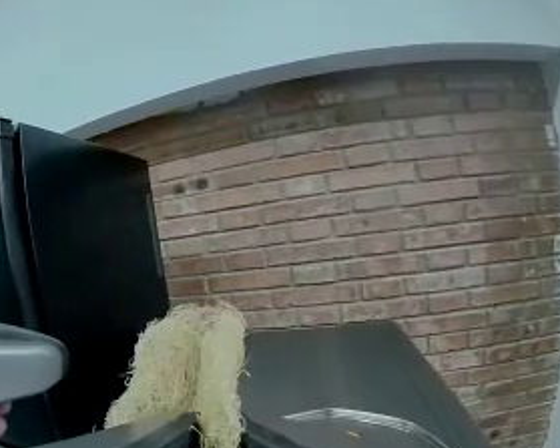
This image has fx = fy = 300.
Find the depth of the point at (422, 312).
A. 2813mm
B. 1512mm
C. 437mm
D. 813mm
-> D.
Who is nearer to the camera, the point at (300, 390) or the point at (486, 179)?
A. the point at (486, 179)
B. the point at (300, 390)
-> B.
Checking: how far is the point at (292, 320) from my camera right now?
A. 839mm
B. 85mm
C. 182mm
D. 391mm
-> A.
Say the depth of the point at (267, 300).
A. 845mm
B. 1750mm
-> A.
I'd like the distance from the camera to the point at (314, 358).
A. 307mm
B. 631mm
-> B.
